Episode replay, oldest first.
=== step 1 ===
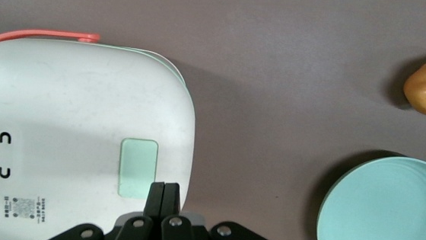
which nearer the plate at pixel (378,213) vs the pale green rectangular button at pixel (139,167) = the pale green rectangular button
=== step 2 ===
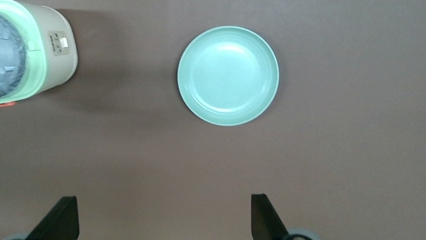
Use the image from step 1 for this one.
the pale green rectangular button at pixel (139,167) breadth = 0.026 m
